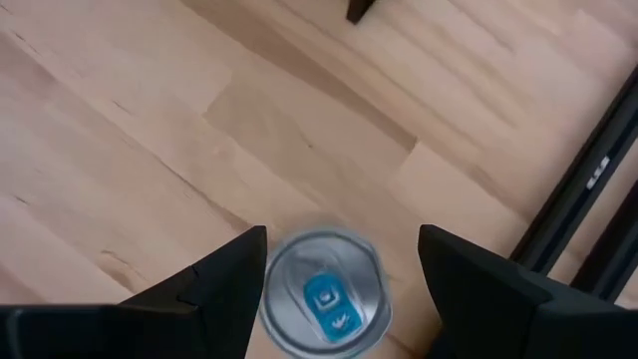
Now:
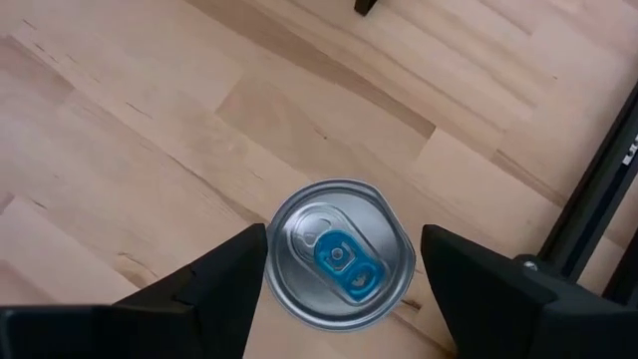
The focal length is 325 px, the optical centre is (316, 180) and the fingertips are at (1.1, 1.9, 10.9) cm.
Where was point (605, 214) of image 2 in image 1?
[567, 232]
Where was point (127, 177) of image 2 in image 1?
[112, 175]
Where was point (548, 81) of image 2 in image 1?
[528, 101]
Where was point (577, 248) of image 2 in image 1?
[539, 262]
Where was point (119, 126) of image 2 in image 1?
[104, 123]
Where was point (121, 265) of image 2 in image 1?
[105, 264]
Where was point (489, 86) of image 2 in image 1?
[472, 103]
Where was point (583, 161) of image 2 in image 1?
[553, 180]
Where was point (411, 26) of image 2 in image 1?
[400, 37]
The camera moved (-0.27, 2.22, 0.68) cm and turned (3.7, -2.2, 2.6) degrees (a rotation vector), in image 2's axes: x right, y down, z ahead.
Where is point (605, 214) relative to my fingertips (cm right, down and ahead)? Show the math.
Same point in image 1: (567, 232)
Lens distortion: small
Corrected for the turn = (567, 232) rotated by (-3.7, 2.2, -2.6) degrees = (593, 243)
Shift in y = 243 - 214 = 29 px
Pixels from centre = 243 - 180 = 63 px
Depth = (focal length * move down - pixels from centre * move ahead) / shift = (325 * 2.22 - 63 * 0.68) / 29 = (721.5 - 42.84) / 29 = 678.66 / 29 = 23.4 cm
Right of the camera ≈ 21.1 cm
Down from the camera ≈ 2.5 cm
Offset = (right, down, depth) - fingertips = (21.1, 2.5, 23.4) - (1.1, 1.9, 10.9) = (20.0, 0.6, 12.5) cm
Between the fingers? no
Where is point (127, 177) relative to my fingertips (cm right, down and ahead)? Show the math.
Same point in image 1: (112, 175)
Lens distortion: small
Corrected for the turn = (112, 175) rotated by (-3.7, 2.2, -2.6) degrees = (129, 205)
Shift in y = 205 - 177 = 28 px
Pixels from centre = 205 - 180 = 25 px
Depth = (focal length * move down - pixels from centre * move ahead) / shift = (325 * 2.22 - 25 * 0.68) / 28 = (721.5 - 17) / 28 = 704.5 / 28 = 25.2 cm
Right of the camera ≈ -14.8 cm
Down from the camera ≈ -0.3 cm
Offset = (right, down, depth) - fingertips = (-14.8, -0.3, 25.2) - (1.1, 1.9, 10.9) = (-15.9, -2.2, 14.3) cm
Between the fingers? no
